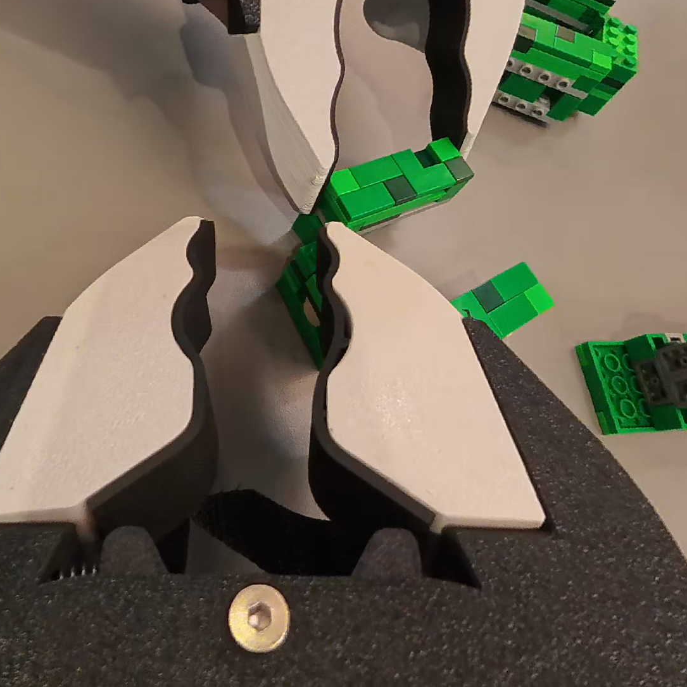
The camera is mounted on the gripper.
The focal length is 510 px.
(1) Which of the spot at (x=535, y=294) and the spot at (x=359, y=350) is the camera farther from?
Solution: The spot at (x=535, y=294).
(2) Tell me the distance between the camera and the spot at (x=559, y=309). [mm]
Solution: 211 millimeters.
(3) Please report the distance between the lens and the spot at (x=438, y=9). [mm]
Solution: 145 millimeters.
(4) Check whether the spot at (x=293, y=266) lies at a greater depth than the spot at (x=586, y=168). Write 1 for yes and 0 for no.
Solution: 0
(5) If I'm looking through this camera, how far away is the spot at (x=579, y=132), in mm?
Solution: 249 millimeters.
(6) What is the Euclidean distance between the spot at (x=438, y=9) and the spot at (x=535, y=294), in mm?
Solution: 90 millimeters.
